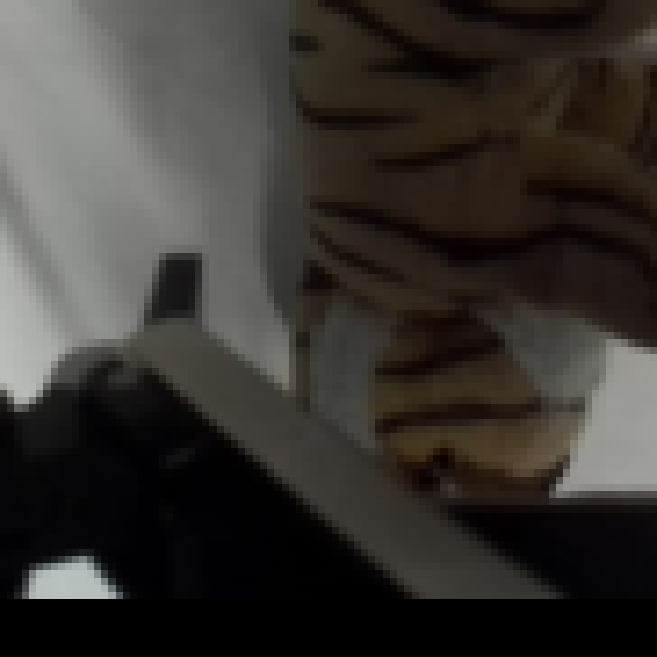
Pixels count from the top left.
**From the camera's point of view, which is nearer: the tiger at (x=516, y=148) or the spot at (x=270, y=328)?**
the tiger at (x=516, y=148)

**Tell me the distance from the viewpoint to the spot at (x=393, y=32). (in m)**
0.131 m

